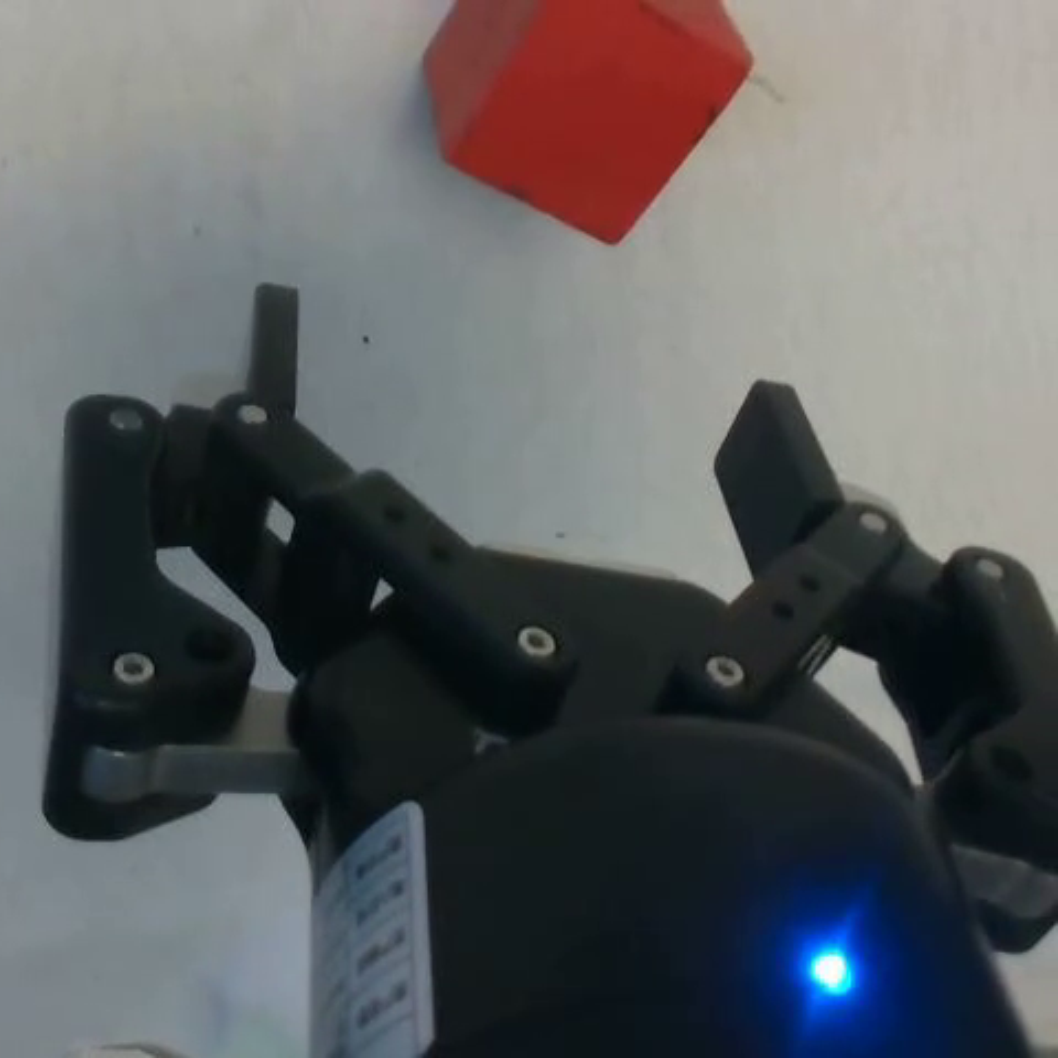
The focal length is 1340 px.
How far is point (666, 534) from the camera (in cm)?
44.8
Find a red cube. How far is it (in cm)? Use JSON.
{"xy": [589, 98], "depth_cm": 28.1}
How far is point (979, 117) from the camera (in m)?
0.346
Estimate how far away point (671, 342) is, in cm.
39.2
